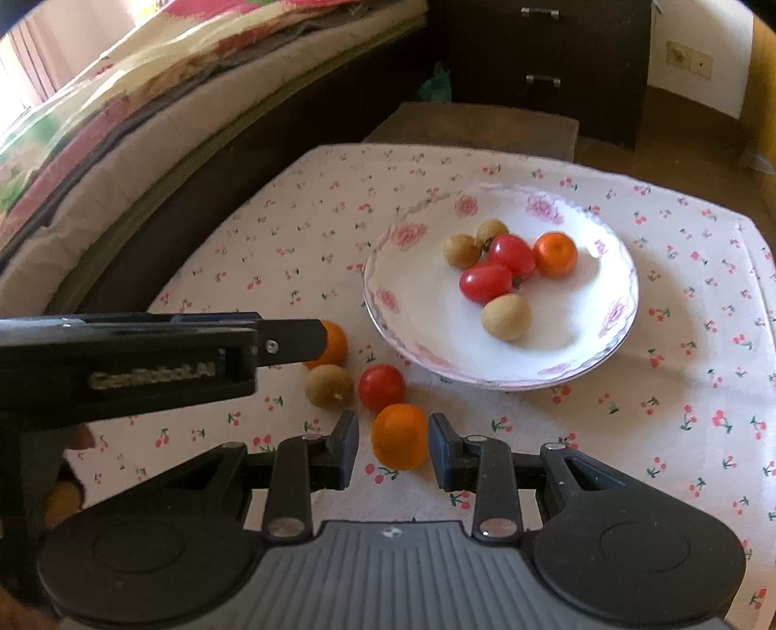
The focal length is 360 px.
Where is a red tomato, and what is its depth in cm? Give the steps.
Position in the image: (381, 384)
Endpoints: (358, 396), (402, 378)
Apparent span = √((402 - 358)² + (396 - 378)²) = 48 px
Real span ≈ 2.7 cm
Depth = focal length · real span / apparent span = 360 · 2.7 / 48 = 20.3 cm
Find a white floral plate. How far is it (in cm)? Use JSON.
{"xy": [583, 313], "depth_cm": 21.6}
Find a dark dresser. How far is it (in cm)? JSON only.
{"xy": [567, 57], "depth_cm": 61.3}
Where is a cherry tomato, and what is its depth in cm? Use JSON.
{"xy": [510, 252], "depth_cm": 22.8}
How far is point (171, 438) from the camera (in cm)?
23.0
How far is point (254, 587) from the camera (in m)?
0.041
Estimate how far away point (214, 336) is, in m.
0.087
